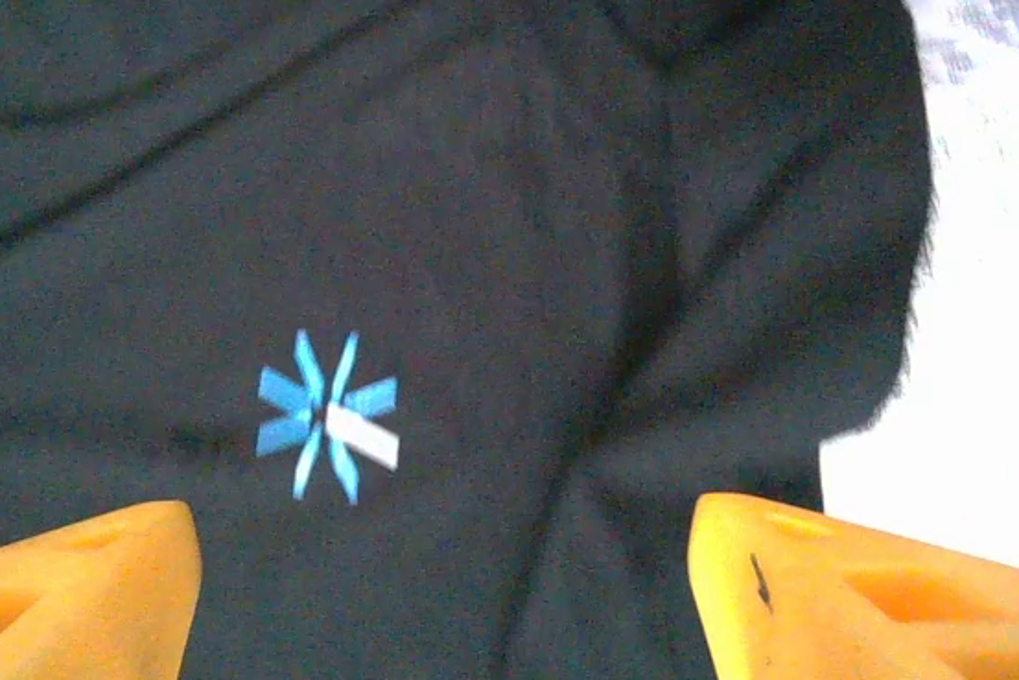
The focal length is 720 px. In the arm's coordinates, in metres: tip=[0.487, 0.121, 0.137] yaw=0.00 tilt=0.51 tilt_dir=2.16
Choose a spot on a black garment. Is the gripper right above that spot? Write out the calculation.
Black garment: pixel (498, 102)
Where the gripper would land: (568, 364)
Error right in the image ≈ -0.020 m
Error up in the image ≈ 0.080 m
Image right, in the arm's axes = (cos(yaw), sin(yaw)) = (cos(0.00), sin(0.00)) = (1.000, 0.000)
Image up, in the arm's axes = (-sin(yaw), cos(yaw)) = (0.000, 1.000)
Move = error right * image right + error up * image up = -0.020 * (1.000, 0.000) + 0.080 * (0.000, 1.000) = (-0.020, 0.080) m
Target = tip + move = (0.487, 0.121) + (-0.020, 0.080) = (0.467, 0.201) m
Length of the move = sqrt((-0.020)^2 + 0.080^2) = 0.082 m
Lined up (within 0.02 m)? 0.082 >= 0.02, so no
